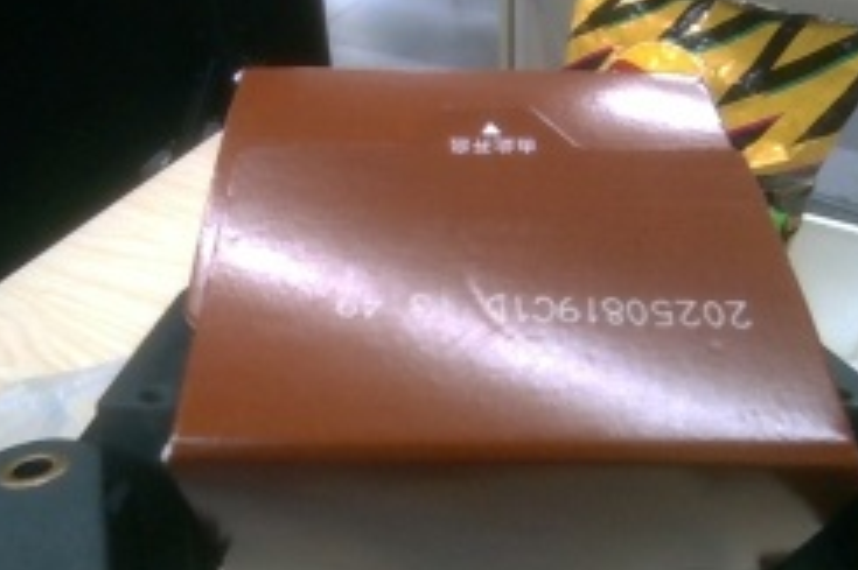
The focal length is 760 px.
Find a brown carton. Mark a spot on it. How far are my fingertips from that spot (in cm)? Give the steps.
Where the fingertips would meet: at (452, 315), depth ≈ 11.2 cm
Brown carton: at (509, 323), depth ≈ 7.0 cm
Ahead = object depth − fingertip depth = 7.0 − 11.2 = -4.2 cm
Right of the fingertips ≈ 0.2 cm
Down from the fingertips ≈ -0.2 cm
Straight-line distance = √(ahead² + right² + down²) = √((-4.2)² + 0.2² + (-0.2)²) = 4.2 cm
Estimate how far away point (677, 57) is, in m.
0.34
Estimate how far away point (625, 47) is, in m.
0.36
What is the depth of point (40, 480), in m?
0.07
